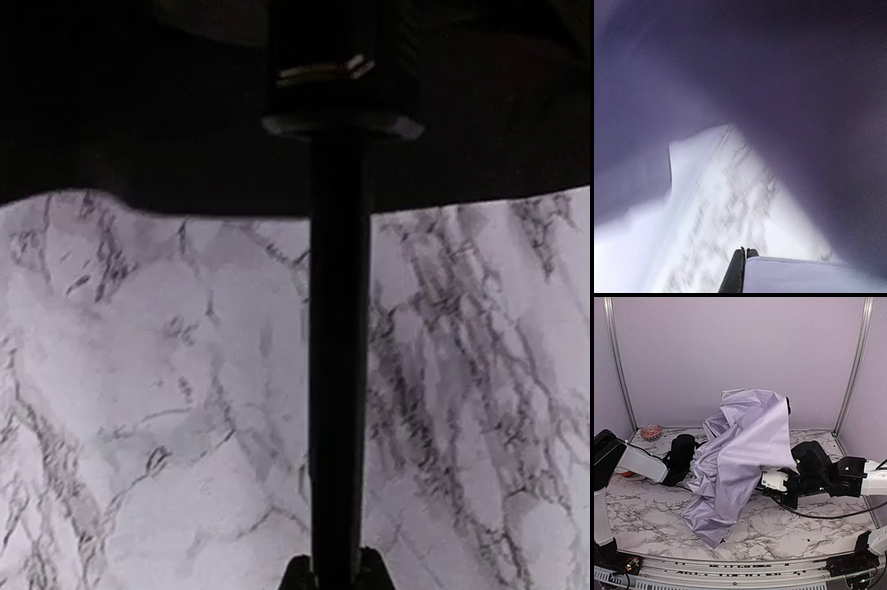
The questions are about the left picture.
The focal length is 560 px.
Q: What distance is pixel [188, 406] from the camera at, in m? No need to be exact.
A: Pixel [188, 406] appears at a camera distance of 0.25 metres.
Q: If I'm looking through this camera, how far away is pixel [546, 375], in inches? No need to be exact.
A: The distance between the lens and pixel [546, 375] is 13 inches.
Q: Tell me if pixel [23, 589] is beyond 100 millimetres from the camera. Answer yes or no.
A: yes
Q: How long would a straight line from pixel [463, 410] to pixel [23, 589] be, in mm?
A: Going straight from pixel [463, 410] to pixel [23, 589] covers 241 millimetres.
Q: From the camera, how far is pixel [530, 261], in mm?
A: Looking through the camera, pixel [530, 261] is about 344 millimetres away.
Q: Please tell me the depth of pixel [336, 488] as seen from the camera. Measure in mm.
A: The distance between the lens and pixel [336, 488] is 80 millimetres.
